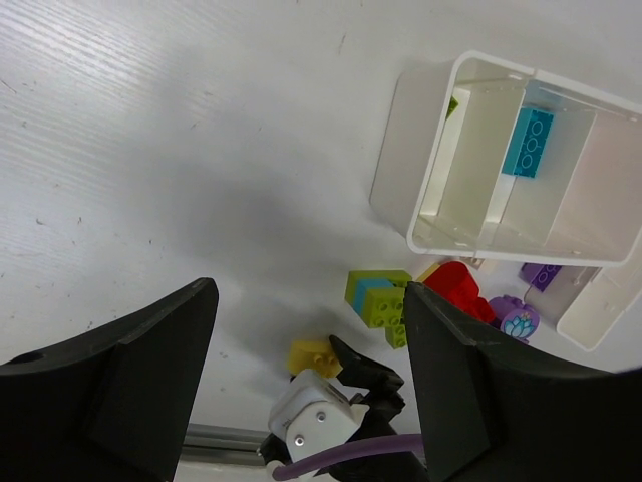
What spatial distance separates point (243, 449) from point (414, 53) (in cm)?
43.2

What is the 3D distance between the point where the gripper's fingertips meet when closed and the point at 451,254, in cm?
19.4

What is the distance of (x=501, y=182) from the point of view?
1.356 feet

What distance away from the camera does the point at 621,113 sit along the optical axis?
0.335 meters

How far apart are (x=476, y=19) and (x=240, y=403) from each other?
428mm

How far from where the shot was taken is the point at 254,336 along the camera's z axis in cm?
38.2

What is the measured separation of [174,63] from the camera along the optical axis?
278mm

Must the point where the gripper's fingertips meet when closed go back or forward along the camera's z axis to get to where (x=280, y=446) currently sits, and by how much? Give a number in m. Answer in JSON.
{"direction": "forward", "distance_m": 0.102}

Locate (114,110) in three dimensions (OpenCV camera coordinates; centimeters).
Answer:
(-14.6, -9.4, 27.6)

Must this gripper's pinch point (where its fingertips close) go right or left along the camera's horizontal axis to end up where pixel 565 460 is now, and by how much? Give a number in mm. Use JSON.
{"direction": "right", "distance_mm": 40}

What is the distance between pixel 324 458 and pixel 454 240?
20.0cm

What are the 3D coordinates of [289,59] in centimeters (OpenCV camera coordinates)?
(-2.5, -14.3, 30.3)

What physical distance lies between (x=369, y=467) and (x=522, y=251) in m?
0.221

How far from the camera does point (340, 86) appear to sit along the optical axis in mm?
324

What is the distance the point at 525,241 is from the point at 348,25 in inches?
10.23

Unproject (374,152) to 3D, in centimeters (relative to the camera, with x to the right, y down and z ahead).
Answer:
(4.8, -8.3, 35.6)

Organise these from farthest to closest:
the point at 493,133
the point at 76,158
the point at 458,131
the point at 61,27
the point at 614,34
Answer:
1. the point at 614,34
2. the point at 458,131
3. the point at 493,133
4. the point at 76,158
5. the point at 61,27

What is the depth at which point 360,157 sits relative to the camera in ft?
1.158

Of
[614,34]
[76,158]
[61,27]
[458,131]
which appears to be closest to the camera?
[61,27]

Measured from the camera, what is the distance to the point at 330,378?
421mm

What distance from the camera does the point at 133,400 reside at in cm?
8.7

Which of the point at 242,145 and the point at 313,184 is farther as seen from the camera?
the point at 313,184

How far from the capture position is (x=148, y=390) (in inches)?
3.72

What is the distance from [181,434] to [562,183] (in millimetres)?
384

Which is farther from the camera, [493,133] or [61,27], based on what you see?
[493,133]

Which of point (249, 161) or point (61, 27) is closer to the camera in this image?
point (61, 27)

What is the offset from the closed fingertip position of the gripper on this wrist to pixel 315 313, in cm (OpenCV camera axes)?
(0.0, 5.3, 24.7)
